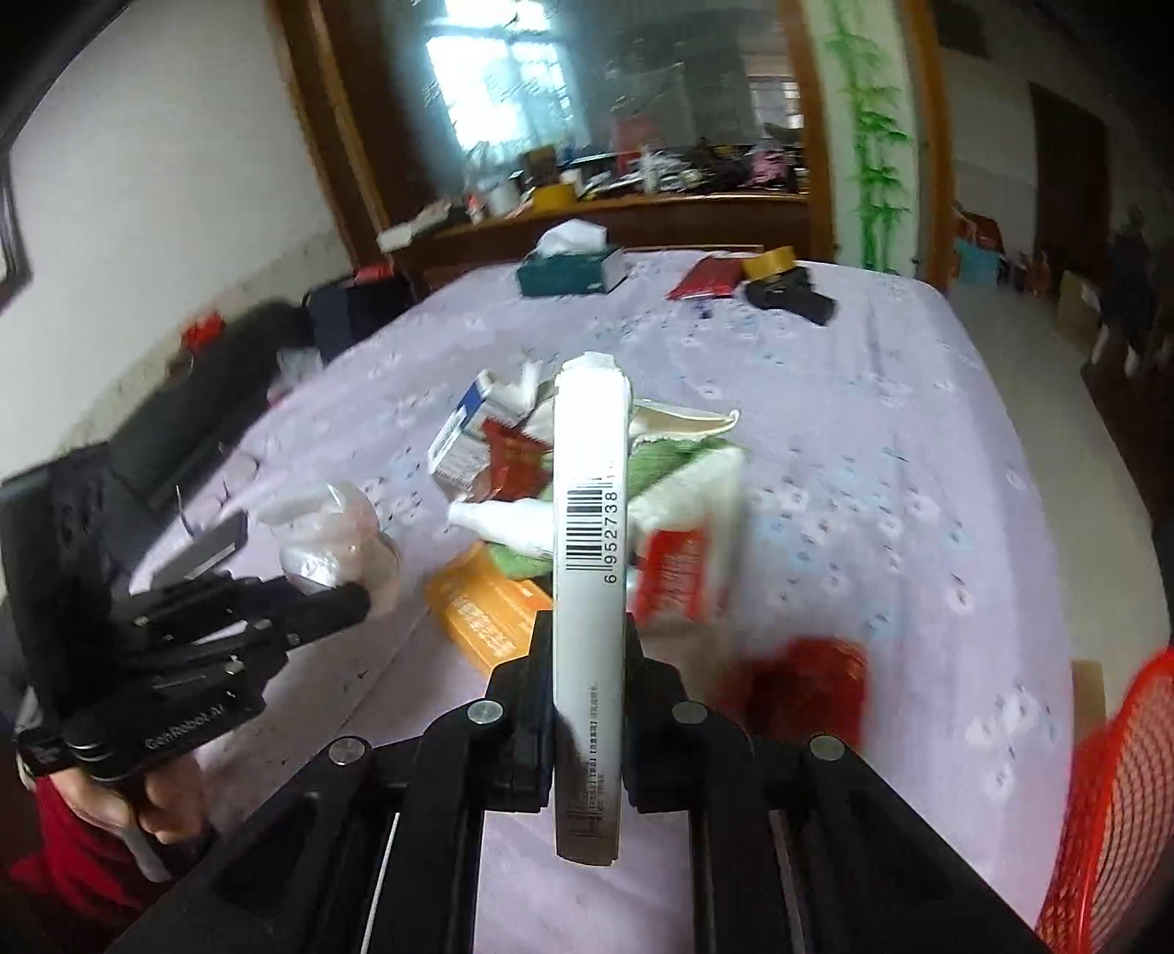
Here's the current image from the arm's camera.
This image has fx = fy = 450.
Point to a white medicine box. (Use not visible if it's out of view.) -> (591, 558)
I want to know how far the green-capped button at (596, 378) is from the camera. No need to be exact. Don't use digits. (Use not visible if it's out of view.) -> not visible
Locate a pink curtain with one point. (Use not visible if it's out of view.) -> not visible
